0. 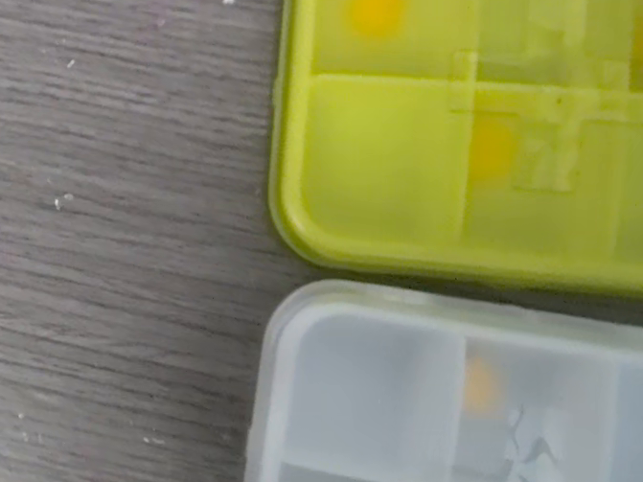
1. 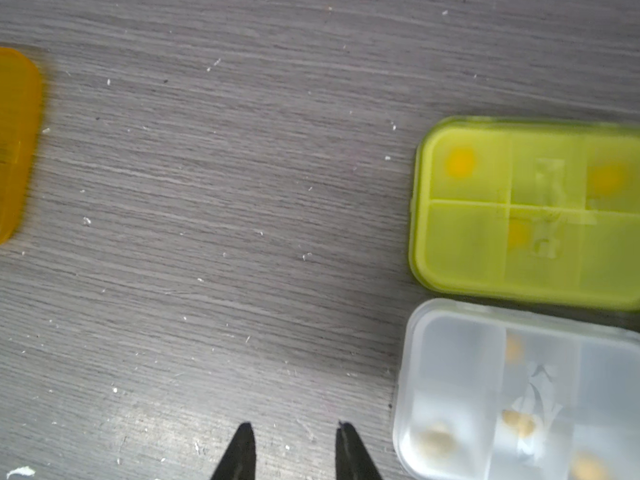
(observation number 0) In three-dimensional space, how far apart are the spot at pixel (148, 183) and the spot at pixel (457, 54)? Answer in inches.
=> roughly 2.6 in
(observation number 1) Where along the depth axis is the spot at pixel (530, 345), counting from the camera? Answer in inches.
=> roughly 5.0 in
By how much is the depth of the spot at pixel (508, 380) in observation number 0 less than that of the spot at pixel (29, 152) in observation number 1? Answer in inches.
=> 1.2 in
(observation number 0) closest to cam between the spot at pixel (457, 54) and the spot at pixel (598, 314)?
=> the spot at pixel (457, 54)
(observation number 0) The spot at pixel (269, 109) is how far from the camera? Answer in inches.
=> roughly 6.1 in
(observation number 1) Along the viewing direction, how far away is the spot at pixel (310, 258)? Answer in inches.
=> roughly 6.2 in
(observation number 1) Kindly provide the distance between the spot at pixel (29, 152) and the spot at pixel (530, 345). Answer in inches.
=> roughly 10.2 in
